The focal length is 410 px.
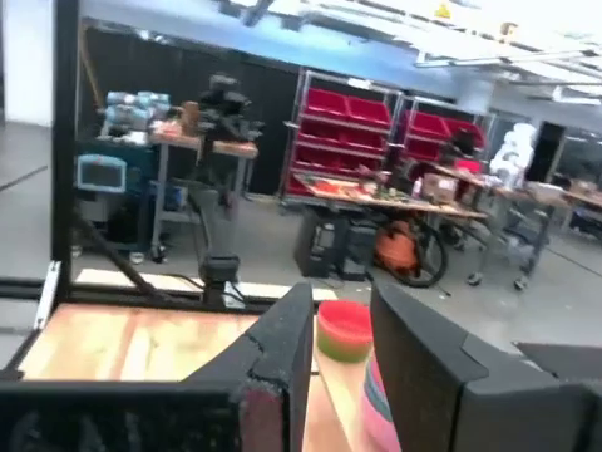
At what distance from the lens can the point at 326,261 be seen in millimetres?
3507

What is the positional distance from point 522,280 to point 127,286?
4132mm

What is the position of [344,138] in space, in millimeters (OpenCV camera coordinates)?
(517, -1043, 4904)

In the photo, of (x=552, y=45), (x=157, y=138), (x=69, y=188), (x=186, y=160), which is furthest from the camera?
(x=552, y=45)

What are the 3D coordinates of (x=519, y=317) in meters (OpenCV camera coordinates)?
(1.859, 0.773, 3.451)

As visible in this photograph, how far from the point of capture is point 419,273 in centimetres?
390.8

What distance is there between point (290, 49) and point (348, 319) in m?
4.891

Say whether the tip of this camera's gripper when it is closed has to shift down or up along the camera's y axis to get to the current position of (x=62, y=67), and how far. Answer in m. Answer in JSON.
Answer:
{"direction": "up", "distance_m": 0.334}

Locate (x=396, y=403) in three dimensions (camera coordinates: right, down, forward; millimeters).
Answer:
(20, 38, 86)

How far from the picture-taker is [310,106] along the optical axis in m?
4.777

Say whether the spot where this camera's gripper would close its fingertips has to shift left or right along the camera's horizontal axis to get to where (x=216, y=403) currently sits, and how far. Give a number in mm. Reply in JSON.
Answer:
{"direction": "left", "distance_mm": 17}

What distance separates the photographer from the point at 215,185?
1.266 metres

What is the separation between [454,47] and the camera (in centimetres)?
509.9

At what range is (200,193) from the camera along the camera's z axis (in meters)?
1.172

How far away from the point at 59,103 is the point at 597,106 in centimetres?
631.6

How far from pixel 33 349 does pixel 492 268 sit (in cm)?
456.1

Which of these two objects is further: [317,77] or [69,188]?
[317,77]

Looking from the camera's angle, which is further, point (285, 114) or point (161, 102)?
point (285, 114)

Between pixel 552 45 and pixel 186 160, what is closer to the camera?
pixel 186 160

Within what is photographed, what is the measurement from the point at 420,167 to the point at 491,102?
6.377 feet

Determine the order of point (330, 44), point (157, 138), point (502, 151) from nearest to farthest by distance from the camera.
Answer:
point (157, 138)
point (502, 151)
point (330, 44)

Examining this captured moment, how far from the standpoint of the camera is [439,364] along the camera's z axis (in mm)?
65

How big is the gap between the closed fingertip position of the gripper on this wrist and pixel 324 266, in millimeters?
3426

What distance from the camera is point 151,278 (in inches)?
45.08

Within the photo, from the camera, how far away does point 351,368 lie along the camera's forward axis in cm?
70.4

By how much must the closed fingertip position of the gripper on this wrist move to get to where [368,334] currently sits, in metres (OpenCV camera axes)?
(0.108, 0.171, 0.606)

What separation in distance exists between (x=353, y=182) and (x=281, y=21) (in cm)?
243.6
